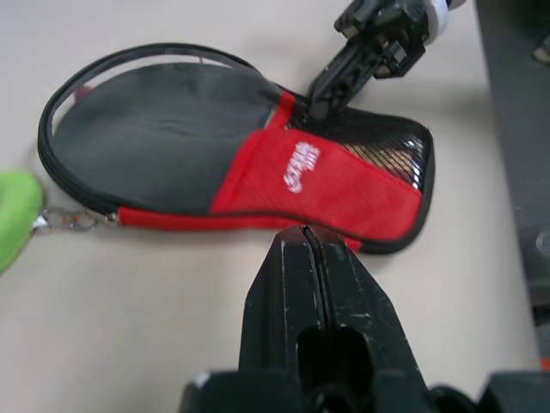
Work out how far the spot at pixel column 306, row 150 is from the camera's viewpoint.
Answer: In camera coordinates, the spot at pixel column 306, row 150 has a depth of 228 millimetres.
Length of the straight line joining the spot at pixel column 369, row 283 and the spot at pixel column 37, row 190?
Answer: Taking depth into account, the spot at pixel column 369, row 283 and the spot at pixel column 37, row 190 are 232 millimetres apart.
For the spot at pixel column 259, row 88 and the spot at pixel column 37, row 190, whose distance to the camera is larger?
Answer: In this photo, of the spot at pixel column 259, row 88 and the spot at pixel column 37, row 190, the more distant one is the spot at pixel column 259, row 88.
